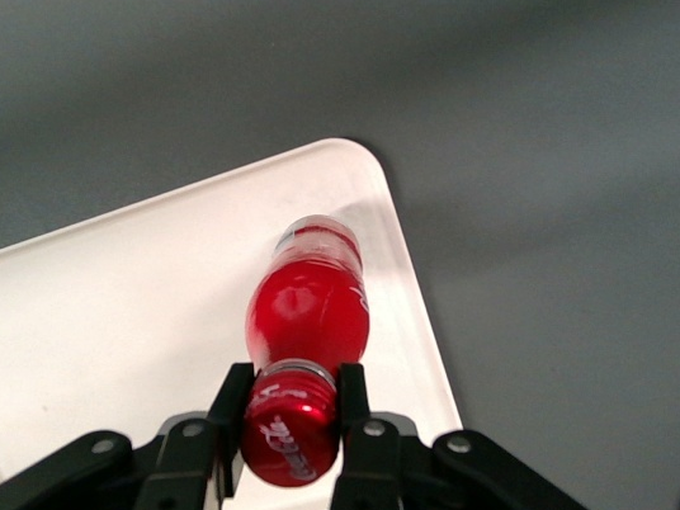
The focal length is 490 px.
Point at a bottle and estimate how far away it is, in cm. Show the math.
Pixel: (307, 311)
Edges: (247, 348), (362, 353)
Apparent size = √((362 - 247)² + (353 - 348)²) = 115 px
Real size ≈ 4.3 cm
Depth = focal length · real size / apparent size = 490 · 4.3 / 115 = 18.3 cm
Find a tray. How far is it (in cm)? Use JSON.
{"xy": [104, 321], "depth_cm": 36.5}
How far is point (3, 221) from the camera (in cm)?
35.7
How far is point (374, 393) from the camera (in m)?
0.36
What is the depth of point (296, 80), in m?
0.33
